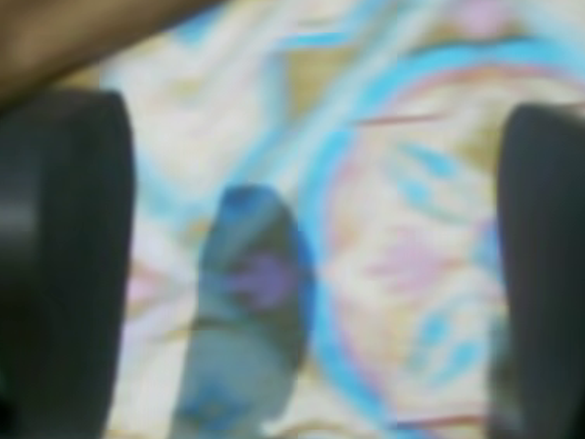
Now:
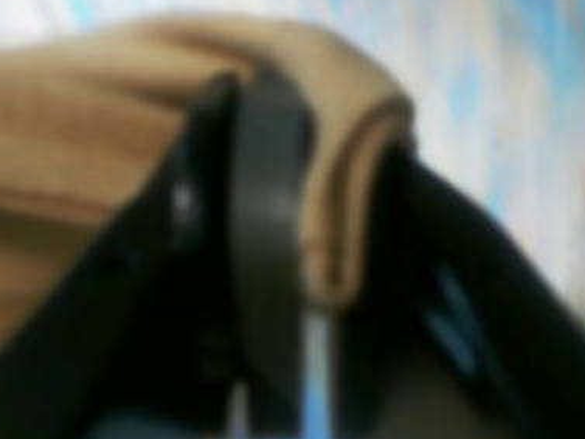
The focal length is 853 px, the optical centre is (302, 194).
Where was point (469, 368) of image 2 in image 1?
on the gripper
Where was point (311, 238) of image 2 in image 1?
moved
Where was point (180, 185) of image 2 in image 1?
on the gripper
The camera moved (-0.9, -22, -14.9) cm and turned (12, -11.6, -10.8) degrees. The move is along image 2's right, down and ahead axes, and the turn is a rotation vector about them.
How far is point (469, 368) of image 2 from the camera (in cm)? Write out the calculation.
Match in image 1: it moves with the camera, so can't triangulate
Estimated depth ≈ 7.4 cm
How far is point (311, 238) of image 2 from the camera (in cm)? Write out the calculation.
Match in image 1: it moved, so can't triangulate
Estimated depth ≈ 9.2 cm
